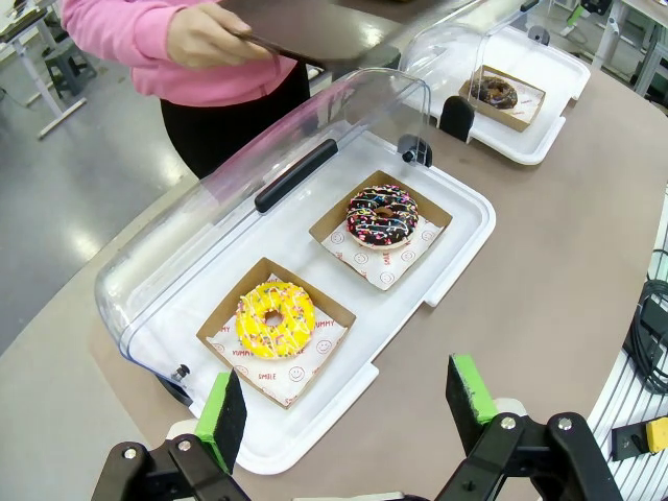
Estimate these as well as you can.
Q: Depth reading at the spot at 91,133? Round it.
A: 218 centimeters
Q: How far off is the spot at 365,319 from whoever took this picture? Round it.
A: 44 centimeters
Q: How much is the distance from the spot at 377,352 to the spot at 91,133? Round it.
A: 268 centimeters
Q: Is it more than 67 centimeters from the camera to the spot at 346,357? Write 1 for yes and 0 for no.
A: 0
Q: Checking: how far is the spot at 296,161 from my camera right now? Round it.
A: 34 centimeters
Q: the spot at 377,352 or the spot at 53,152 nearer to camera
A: The spot at 377,352
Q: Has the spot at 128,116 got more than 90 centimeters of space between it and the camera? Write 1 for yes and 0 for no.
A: 1
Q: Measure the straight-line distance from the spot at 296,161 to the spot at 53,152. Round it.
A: 278 centimeters
